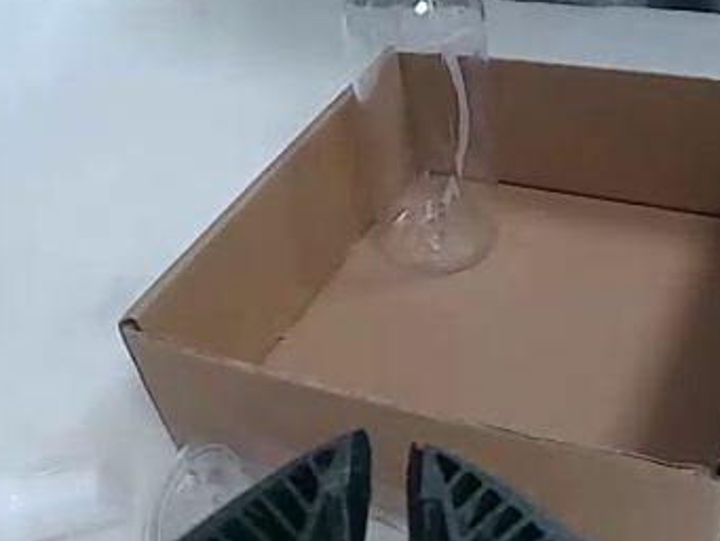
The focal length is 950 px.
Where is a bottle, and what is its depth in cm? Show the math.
Location: (417, 34)
Endpoints: (348, 56), (487, 47)
Size in pixels = √((487 − 348)² + (56 − 47)²) = 139 px
True size ≈ 4.6 cm
Depth = focal length × true size ÷ size in pixels = 950 × 4.6 ÷ 139 = 31.4 cm
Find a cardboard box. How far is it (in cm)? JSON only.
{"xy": [604, 362], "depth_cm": 30.4}
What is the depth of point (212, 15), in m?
0.537
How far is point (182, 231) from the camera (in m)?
0.384
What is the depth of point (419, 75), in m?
0.314
